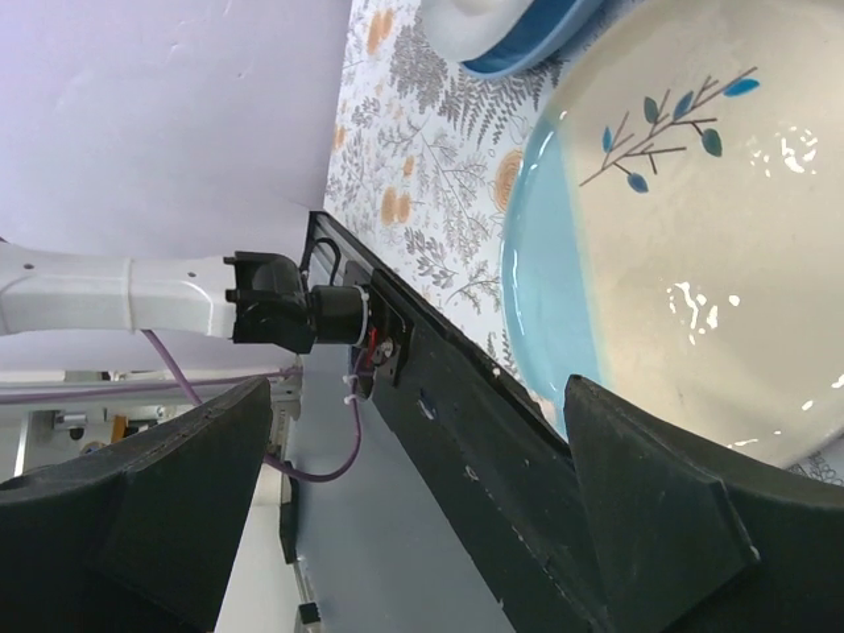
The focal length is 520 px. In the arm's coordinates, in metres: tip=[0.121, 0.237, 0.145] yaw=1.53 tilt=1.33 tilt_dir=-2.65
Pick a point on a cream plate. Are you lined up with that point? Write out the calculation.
Cream plate: pixel (673, 256)
Going straight down, the gripper lands at: (718, 387)
Gap right in the image ≈ -0.010 m
Gap up in the image ≈ 0.055 m
Image right, in the arm's axes = (cos(yaw), sin(yaw)) = (cos(1.53), sin(1.53)) = (0.041, 0.999)
Image up, in the arm's axes = (-sin(yaw), cos(yaw)) = (-0.999, 0.041)
Move = gap right × image right + gap up × image up = -0.010 × (0.041, 0.999) + 0.055 × (-0.999, 0.041) = (-0.055, -0.008) m
Target = tip + move = (0.121, 0.237) + (-0.055, -0.008) = (0.066, 0.229) m
Length of the move = √((-0.055)² + (-0.008)²) = 0.056 m
Lined up (within 0.02 m)? 0.056 ≥ 0.02, so no
